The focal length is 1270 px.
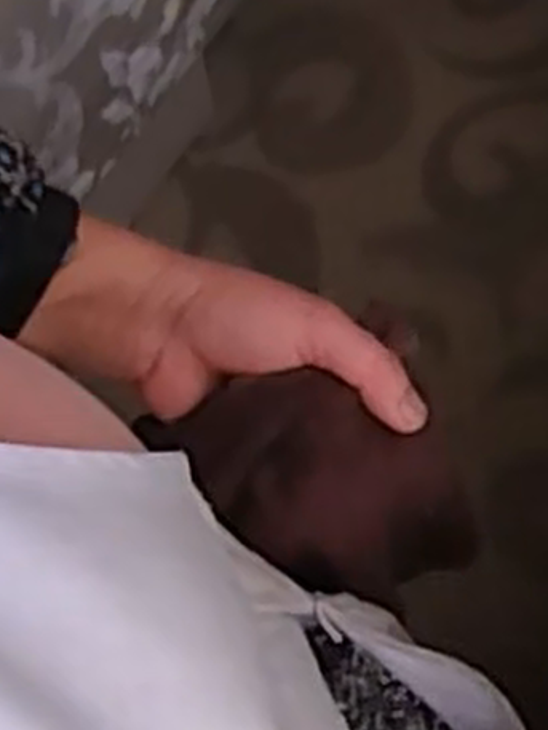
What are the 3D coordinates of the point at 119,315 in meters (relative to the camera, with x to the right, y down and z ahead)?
(-0.061, -0.020, 0.504)

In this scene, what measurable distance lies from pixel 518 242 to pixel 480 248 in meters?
0.046

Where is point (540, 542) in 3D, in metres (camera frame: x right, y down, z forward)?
(0.284, 0.186, 1.370)

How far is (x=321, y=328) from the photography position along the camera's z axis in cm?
49.8

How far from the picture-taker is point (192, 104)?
1.626 meters

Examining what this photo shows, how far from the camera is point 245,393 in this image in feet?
1.647

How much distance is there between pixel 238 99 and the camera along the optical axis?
5.287 feet

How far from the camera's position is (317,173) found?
1.575 m

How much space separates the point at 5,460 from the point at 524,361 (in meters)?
1.183

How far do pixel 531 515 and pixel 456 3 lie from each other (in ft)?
2.218

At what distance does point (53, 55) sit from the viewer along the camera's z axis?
120.3 centimetres

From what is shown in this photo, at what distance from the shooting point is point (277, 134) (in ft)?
5.249

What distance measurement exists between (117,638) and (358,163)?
1334 millimetres

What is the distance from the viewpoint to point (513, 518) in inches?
54.35

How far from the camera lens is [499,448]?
54.74 inches

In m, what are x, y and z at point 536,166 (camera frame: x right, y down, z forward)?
(0.314, -0.236, 1.486)
